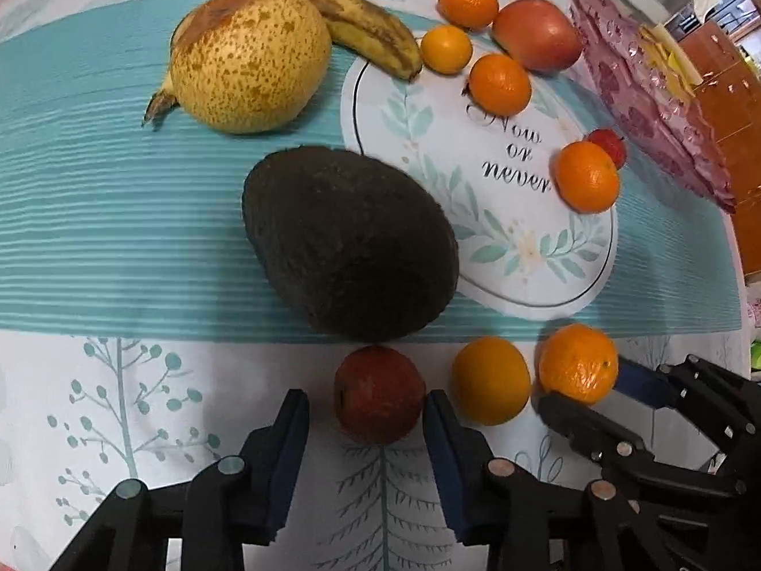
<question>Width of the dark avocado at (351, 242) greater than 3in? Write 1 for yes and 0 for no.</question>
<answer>0</answer>
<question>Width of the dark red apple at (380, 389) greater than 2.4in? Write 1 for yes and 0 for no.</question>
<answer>0</answer>
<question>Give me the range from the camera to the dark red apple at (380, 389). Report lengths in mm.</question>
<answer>around 100mm</answer>
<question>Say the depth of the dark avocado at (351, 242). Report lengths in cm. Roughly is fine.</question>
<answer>around 9cm</answer>
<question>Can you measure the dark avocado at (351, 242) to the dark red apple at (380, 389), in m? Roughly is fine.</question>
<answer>around 0.04m</answer>
